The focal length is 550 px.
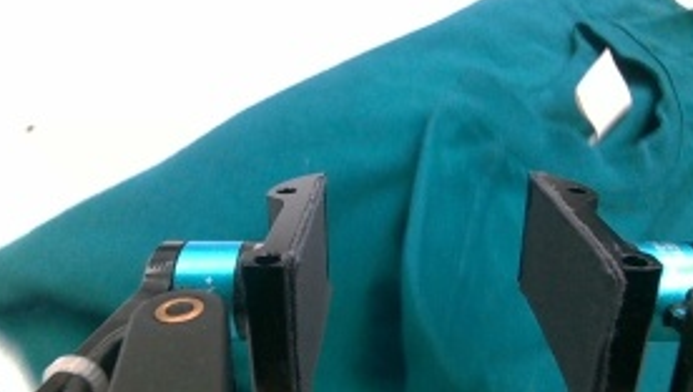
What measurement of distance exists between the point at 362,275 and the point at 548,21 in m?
0.192

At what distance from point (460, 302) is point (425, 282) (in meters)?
0.013

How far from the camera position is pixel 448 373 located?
15.0 cm

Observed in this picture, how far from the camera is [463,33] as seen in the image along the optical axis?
25.7 centimetres

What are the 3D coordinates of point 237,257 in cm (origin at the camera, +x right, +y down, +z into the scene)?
(-1.7, 1.0, 8.6)

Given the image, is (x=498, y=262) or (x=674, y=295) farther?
(x=498, y=262)

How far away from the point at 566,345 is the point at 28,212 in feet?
0.478

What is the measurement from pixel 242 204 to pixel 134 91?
61 millimetres

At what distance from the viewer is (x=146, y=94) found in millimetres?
196

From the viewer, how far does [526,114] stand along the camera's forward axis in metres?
0.237

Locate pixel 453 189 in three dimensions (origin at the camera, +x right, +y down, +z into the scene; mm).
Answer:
(39, -2, 199)

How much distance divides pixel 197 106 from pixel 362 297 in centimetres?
9.0

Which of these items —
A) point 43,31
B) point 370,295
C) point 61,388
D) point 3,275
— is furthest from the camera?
point 43,31

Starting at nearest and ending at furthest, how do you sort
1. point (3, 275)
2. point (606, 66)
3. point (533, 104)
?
point (3, 275) → point (533, 104) → point (606, 66)

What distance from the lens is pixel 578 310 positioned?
0.084 metres

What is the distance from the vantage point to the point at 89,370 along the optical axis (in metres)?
0.068

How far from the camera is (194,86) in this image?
0.203 meters

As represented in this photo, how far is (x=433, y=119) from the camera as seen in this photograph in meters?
0.215

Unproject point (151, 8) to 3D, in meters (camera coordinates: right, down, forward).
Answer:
(-0.077, -0.075, 0.225)

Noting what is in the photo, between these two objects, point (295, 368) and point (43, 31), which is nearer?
point (295, 368)

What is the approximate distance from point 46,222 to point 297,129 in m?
0.085

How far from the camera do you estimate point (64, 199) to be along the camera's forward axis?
0.163 meters

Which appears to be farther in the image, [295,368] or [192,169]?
[192,169]
